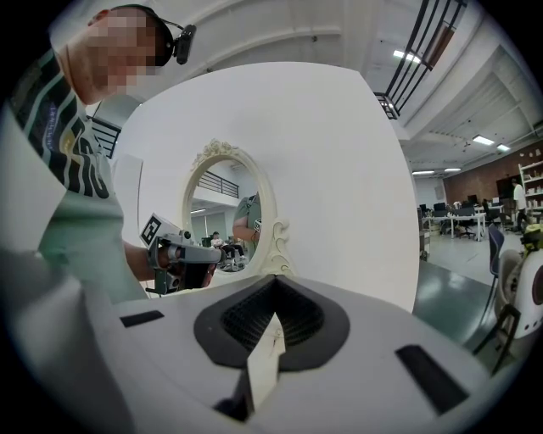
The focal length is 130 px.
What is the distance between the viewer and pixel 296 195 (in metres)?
0.493

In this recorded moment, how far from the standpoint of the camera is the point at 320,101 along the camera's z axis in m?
0.490

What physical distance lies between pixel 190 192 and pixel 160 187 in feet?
1.039

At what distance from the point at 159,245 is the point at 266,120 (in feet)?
2.107

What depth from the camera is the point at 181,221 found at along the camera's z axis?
61.4 centimetres

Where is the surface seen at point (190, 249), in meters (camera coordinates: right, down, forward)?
(-0.144, 0.061, 0.194)

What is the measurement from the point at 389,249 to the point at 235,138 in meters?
0.852

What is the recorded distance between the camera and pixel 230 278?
0.538m

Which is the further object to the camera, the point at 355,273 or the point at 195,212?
the point at 195,212

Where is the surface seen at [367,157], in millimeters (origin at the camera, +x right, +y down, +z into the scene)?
(393, -239, 439)

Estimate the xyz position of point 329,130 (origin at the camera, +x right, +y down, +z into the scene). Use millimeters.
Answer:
(244, -365, 476)

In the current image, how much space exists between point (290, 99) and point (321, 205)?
1.845ft

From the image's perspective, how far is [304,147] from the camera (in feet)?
1.621

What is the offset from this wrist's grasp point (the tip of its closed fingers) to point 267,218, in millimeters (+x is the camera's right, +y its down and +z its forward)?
(-17, -37, 388)

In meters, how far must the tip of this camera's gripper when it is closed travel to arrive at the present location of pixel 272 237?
0.385

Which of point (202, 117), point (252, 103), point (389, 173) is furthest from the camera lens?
point (202, 117)

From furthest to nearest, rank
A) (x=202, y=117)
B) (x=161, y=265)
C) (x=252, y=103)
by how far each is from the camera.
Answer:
(x=202, y=117) > (x=252, y=103) > (x=161, y=265)

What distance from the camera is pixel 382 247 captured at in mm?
413

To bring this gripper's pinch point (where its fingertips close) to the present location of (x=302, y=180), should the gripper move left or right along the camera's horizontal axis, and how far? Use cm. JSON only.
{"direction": "right", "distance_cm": 12.0}

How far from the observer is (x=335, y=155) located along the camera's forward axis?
46.7cm

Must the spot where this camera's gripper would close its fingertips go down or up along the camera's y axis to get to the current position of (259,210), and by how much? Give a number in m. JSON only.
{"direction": "up", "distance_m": 0.068}

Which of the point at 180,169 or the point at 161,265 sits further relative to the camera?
the point at 180,169

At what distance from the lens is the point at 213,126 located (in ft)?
2.003

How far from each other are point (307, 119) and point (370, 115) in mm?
322

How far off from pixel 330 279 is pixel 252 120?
80.4cm

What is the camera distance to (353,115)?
0.456 m

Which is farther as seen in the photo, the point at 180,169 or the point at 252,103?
the point at 180,169
